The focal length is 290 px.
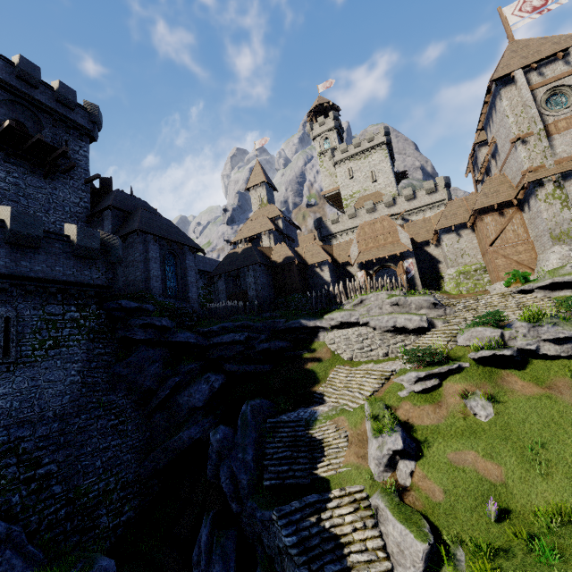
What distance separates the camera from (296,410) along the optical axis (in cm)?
1878

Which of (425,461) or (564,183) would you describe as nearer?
(425,461)

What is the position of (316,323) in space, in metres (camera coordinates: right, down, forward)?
(2.60, 3.20, 24.12)

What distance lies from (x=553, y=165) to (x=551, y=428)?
19070 millimetres

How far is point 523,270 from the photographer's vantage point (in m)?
23.2

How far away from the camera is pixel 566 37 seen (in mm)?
21766

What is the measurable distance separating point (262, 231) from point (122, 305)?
22.4m

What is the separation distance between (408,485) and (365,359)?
10716 mm

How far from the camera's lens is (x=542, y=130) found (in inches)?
822

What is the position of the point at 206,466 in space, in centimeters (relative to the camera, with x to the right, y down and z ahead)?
(-495, 1115, 1770)

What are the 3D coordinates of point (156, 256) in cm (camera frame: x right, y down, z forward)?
(-1015, -235, 2247)

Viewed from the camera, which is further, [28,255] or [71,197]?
[71,197]

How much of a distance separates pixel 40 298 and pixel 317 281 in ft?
83.1

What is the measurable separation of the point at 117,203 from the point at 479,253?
108 ft

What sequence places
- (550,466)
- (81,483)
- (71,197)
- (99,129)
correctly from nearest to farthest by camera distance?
(550,466)
(81,483)
(71,197)
(99,129)

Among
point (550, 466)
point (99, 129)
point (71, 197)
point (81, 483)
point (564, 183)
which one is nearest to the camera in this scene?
point (550, 466)

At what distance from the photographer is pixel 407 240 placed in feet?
98.9

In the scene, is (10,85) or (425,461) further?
(10,85)

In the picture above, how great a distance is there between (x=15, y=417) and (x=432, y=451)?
62.8 feet

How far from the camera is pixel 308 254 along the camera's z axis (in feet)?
117

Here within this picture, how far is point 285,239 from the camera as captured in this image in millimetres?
40469

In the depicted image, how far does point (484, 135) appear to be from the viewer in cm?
3078

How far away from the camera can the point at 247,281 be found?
31.1 m
